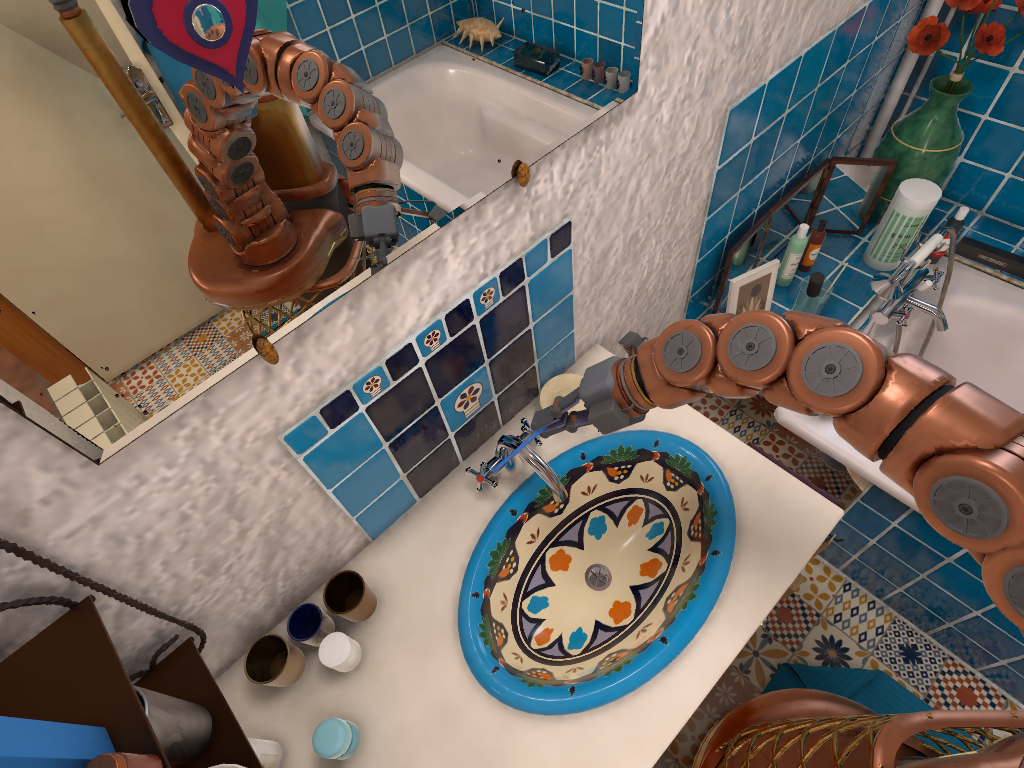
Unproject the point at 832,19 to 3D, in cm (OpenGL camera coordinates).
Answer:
(61.5, 69.9, -109.1)

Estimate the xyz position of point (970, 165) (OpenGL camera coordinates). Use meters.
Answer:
(1.255, 0.598, -1.557)

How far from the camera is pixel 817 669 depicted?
1.462 metres

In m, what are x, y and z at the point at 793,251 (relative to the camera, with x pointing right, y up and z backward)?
(0.710, 0.334, -1.435)

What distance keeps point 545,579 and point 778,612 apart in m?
0.924

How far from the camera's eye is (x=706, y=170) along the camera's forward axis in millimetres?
1074

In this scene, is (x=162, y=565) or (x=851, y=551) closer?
(x=162, y=565)

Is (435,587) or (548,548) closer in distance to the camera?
(435,587)

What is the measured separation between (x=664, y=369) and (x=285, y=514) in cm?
53.1

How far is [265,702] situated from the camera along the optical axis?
0.839 m

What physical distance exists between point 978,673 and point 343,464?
5.470 ft

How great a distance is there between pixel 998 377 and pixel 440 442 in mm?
1564

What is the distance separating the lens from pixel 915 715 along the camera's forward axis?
84.4 centimetres

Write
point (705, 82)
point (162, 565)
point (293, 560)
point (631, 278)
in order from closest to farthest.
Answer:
point (162, 565) → point (293, 560) → point (705, 82) → point (631, 278)

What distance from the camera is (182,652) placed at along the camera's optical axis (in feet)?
2.379

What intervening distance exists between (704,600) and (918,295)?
114.6 cm

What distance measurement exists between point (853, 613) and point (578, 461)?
1094 millimetres

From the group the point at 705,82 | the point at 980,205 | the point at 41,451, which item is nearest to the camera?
the point at 41,451

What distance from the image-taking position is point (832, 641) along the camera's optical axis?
4.967 feet

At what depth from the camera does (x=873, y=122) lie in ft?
5.362

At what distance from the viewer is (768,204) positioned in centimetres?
139.9

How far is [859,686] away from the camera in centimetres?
143.7

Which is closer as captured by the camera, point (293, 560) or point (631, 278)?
point (293, 560)
